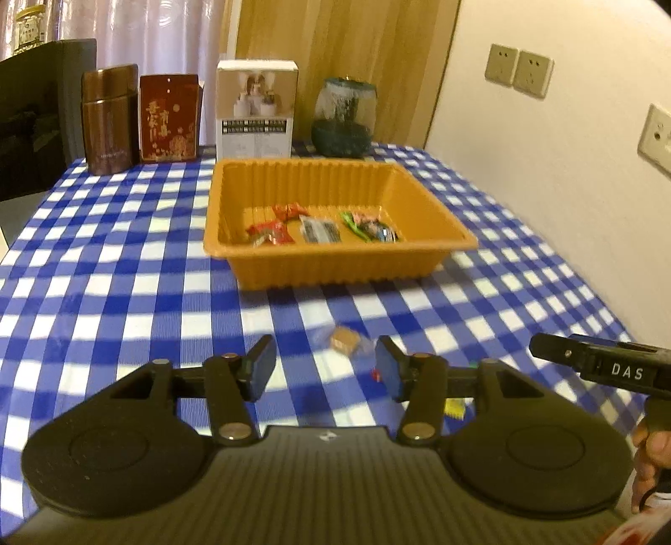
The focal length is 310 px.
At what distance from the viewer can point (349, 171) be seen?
17.30 inches

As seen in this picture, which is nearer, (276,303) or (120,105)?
(276,303)

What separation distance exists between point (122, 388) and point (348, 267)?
0.25 meters

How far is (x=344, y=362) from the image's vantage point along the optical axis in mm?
254

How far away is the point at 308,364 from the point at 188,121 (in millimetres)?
462

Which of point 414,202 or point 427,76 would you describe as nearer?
point 414,202

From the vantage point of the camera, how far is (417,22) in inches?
21.71

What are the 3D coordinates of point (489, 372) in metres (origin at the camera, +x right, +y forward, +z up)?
(0.049, 0.082, -0.033)

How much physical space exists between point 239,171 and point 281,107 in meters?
0.17

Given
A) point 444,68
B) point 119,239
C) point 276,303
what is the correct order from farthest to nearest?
point 444,68
point 119,239
point 276,303

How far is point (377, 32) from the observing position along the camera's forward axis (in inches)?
21.74

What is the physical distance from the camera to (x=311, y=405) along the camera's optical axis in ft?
0.72

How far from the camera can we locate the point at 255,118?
1.568 feet

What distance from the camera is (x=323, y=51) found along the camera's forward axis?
553mm

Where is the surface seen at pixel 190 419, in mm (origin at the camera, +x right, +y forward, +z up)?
(-96, 185, -108)

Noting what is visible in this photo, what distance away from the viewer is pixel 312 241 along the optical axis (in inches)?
13.52

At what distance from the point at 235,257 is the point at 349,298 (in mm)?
125
